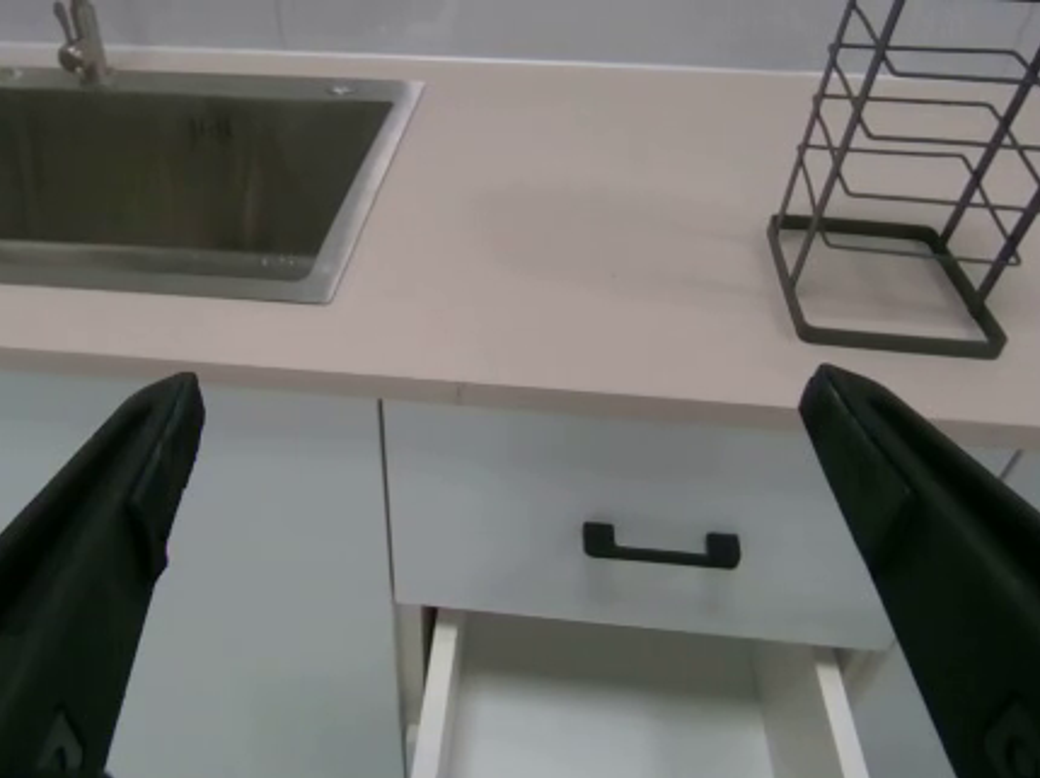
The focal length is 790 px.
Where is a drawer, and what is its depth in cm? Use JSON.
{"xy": [603, 728], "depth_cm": 72.1}
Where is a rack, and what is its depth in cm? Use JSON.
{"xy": [920, 83], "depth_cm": 87.7}
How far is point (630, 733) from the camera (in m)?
0.72
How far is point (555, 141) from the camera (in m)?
0.71
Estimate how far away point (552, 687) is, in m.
0.75
